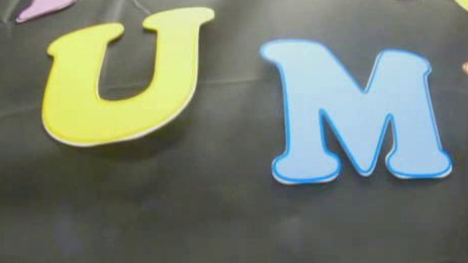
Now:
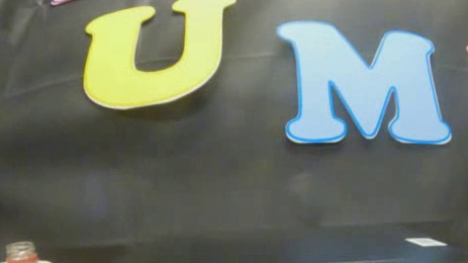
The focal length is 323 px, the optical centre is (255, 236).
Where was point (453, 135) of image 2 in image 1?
[453, 166]
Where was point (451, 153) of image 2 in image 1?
[451, 185]
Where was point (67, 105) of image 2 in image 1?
[28, 138]
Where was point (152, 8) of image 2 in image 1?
[120, 25]
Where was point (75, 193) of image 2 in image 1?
[37, 241]
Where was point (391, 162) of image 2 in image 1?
[389, 200]
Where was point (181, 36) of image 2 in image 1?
[151, 58]
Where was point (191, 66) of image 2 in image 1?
[163, 93]
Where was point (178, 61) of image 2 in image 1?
[148, 87]
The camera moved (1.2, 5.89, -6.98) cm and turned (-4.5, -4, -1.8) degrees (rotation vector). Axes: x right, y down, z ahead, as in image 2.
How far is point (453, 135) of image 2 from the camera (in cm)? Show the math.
Match in image 1: (453, 166)
Lens distortion: too large to triangulate
Depth by eye ≈ 57.2 cm
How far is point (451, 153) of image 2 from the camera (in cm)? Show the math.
Match in image 1: (451, 185)
Lens distortion: too large to triangulate
Depth by eye ≈ 57.5 cm
